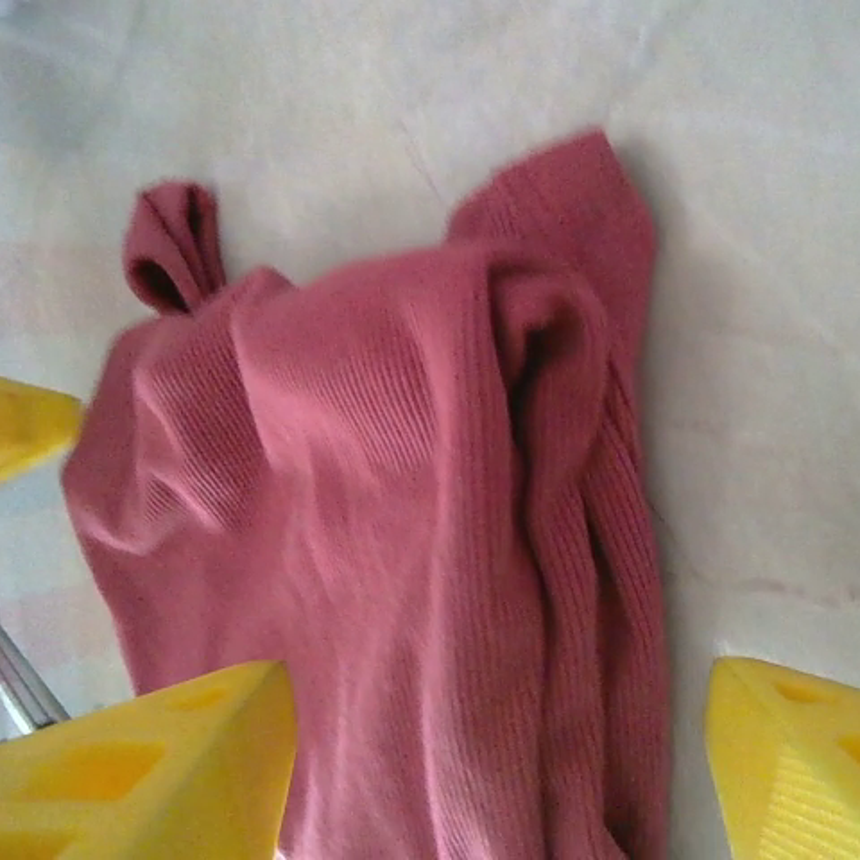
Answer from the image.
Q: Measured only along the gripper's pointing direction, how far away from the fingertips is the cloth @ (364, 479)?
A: 5.0 centimetres
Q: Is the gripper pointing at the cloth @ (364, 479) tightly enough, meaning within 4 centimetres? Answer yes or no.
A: yes
